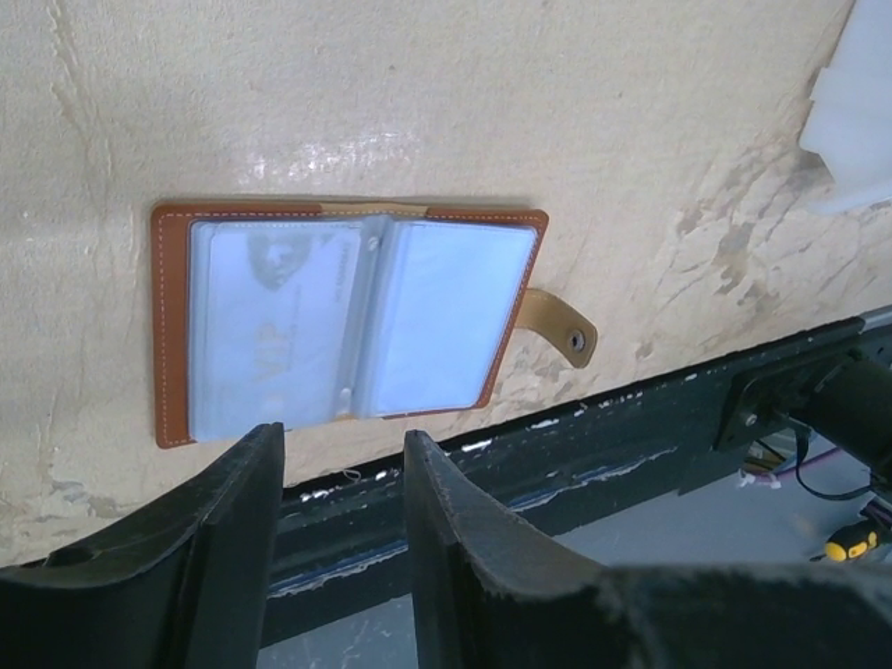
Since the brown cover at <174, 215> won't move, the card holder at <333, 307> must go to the left in the image to meet it.
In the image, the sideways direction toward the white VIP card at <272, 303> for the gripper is left.
